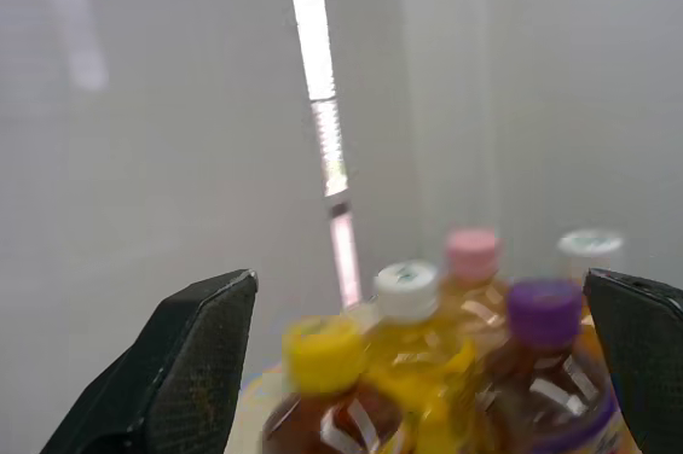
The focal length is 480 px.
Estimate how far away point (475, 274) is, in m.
0.26
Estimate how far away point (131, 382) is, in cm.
6.1
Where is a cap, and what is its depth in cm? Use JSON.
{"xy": [323, 345], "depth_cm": 17.1}
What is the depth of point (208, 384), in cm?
7.3
